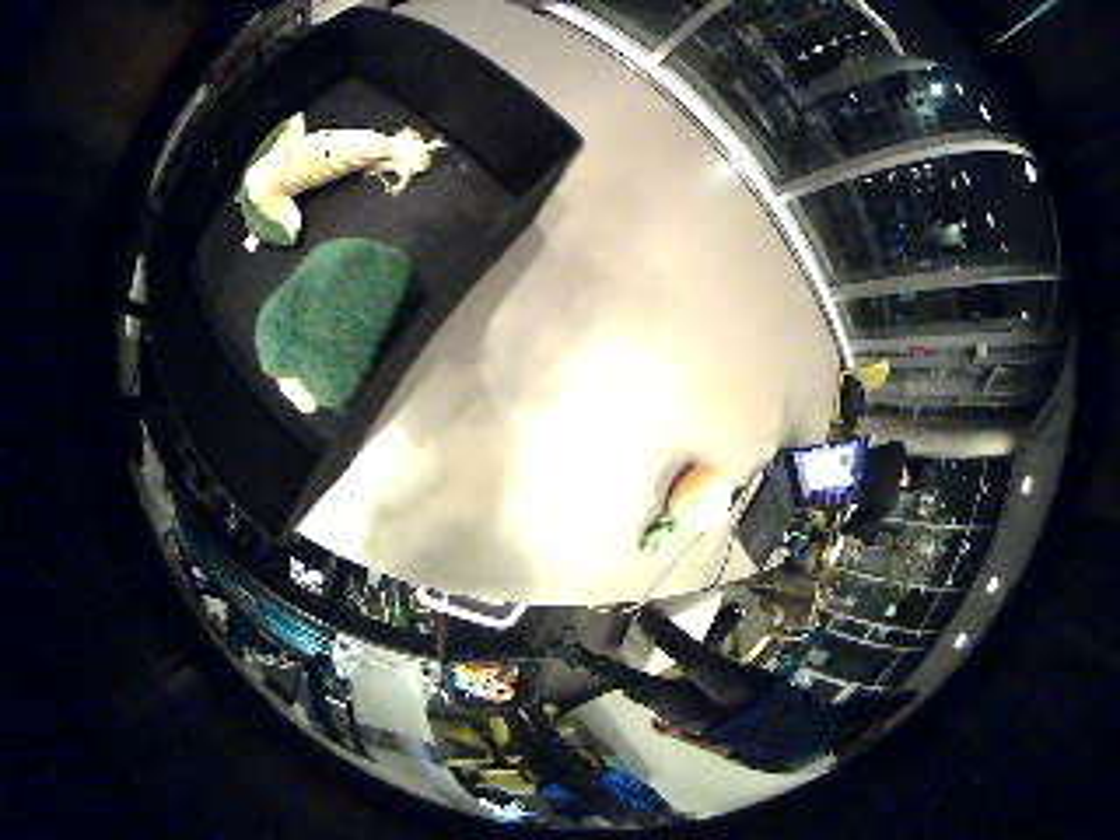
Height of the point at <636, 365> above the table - 0.00m
